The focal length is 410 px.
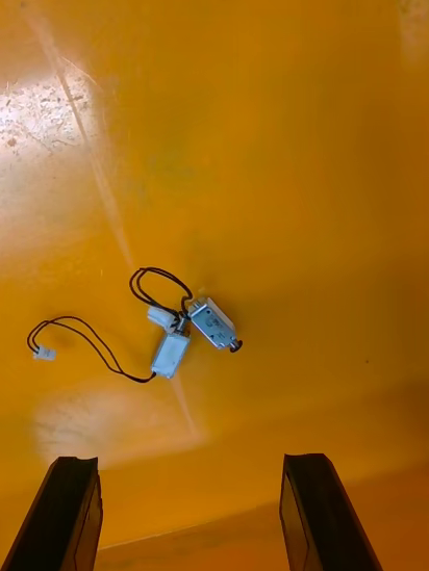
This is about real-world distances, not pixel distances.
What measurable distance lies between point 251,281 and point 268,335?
28 mm

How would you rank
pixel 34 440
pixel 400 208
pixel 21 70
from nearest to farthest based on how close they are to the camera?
pixel 21 70 → pixel 400 208 → pixel 34 440

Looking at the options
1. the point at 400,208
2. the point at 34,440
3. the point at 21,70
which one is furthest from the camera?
the point at 34,440

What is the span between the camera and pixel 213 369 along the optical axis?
0.19 m

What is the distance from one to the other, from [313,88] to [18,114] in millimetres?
113

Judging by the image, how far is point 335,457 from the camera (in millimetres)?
215

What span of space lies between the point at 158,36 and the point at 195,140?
0.04m

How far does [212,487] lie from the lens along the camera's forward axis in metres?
0.22

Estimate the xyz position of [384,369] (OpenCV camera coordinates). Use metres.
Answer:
(0.081, 0.040, 0.199)

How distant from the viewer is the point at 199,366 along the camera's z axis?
19.2cm

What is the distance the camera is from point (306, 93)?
0.16 metres

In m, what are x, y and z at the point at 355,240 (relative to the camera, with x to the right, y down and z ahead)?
(0.060, -0.019, 0.177)

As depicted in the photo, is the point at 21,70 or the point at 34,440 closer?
the point at 21,70

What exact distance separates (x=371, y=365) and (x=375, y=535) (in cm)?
8.1

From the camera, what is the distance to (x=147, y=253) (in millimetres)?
171

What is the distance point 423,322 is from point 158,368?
4.83 inches

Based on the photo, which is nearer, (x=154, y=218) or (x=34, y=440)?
(x=154, y=218)

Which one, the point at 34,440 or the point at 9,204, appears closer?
the point at 9,204

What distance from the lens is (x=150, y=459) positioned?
0.21m

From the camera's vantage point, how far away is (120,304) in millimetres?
178

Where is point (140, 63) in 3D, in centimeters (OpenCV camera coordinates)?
(-2.8, -8.2, 14.8)

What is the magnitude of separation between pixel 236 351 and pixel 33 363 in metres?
0.09

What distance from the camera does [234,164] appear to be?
0.533 ft
